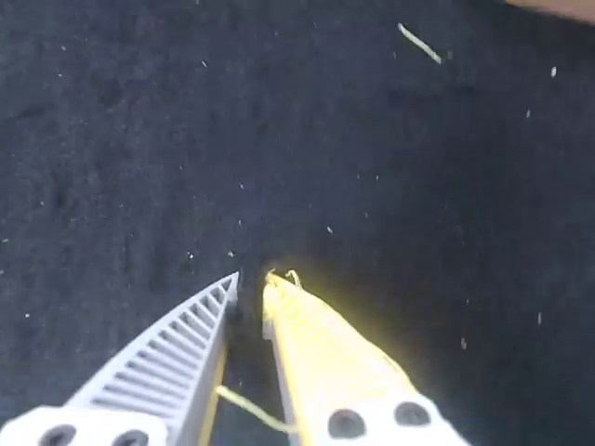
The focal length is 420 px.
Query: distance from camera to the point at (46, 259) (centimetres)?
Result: 14.3
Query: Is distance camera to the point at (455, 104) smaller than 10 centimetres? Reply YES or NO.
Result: NO
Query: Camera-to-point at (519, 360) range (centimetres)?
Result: 14.0
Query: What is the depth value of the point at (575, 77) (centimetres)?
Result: 15.9
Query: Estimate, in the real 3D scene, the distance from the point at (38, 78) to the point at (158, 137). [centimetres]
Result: 5.0
